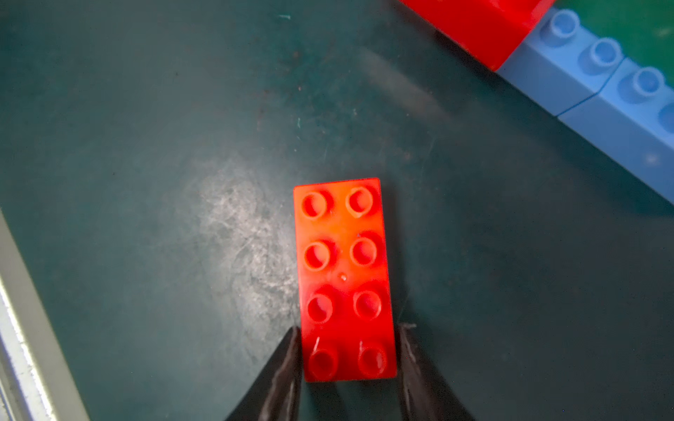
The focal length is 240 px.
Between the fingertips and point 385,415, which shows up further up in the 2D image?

the fingertips

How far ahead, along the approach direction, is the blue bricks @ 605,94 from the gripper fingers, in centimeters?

roughly 3.1 cm

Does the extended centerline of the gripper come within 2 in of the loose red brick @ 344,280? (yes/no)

yes

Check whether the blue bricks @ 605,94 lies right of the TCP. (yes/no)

yes

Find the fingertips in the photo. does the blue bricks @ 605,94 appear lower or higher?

higher

